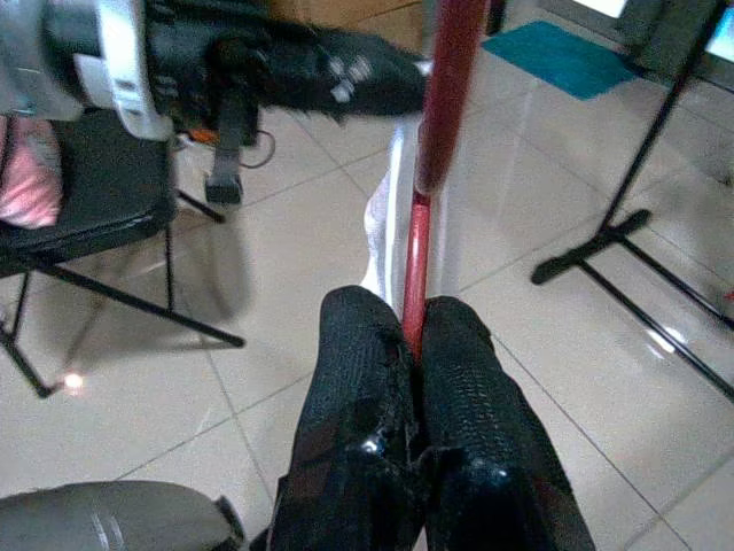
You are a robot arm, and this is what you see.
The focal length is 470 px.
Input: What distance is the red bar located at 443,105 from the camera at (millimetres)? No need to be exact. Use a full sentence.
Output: From the viewpoint of this photo, the red bar located at 443,105 is 71 millimetres away.
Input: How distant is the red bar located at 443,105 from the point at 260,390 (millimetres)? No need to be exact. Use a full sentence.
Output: The Euclidean distance from the point at 260,390 to the red bar located at 443,105 measures 945 millimetres.
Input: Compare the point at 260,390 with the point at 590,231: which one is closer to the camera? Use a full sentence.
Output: Between the point at 260,390 and the point at 590,231, the one more in the foreground is the point at 260,390.
